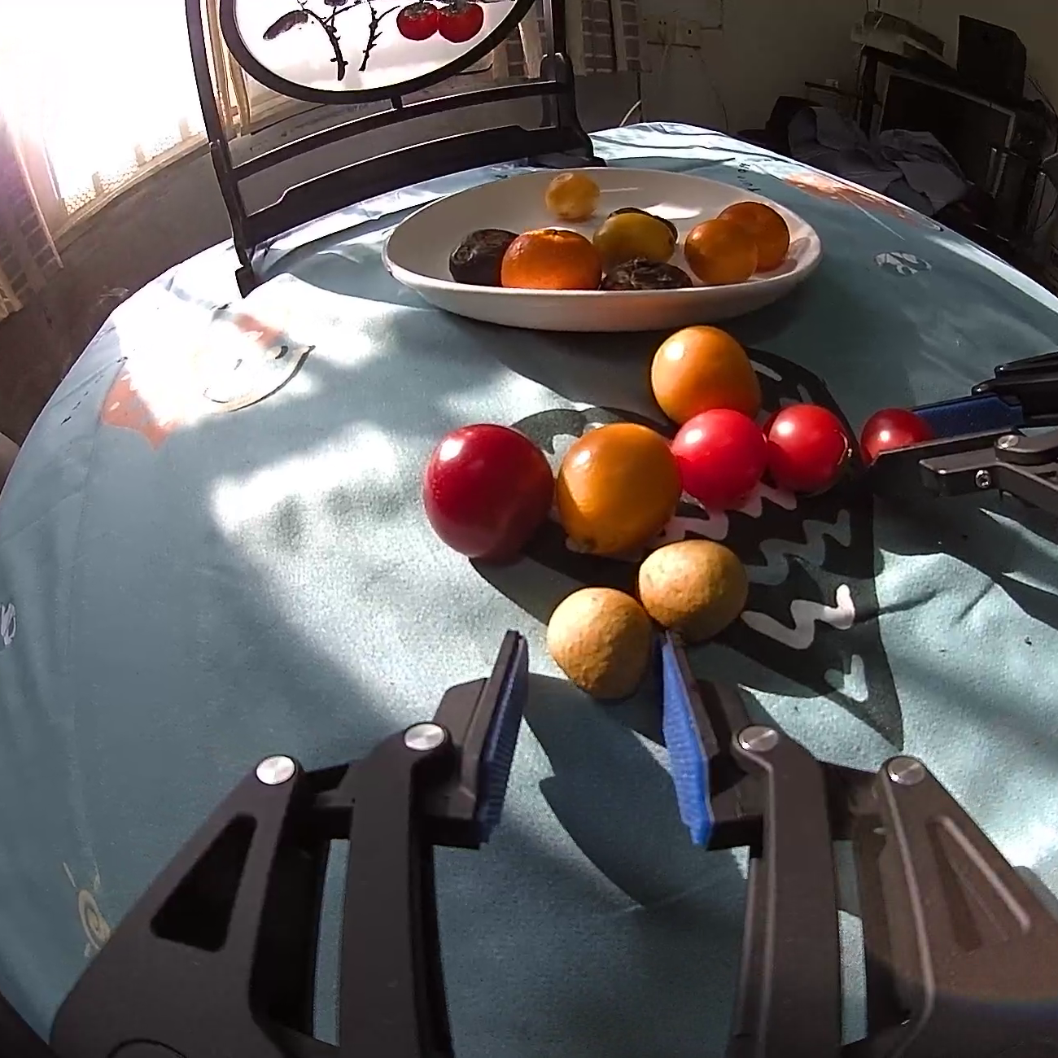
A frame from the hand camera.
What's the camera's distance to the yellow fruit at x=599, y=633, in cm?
~11.2 cm.
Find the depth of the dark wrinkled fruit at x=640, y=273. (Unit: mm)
~201 mm.
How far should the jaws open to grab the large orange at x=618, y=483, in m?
~0.035 m.
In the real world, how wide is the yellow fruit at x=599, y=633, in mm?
~27 mm.
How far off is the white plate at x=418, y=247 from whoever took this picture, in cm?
~26.2 cm.
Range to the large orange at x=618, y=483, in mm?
~132 mm.
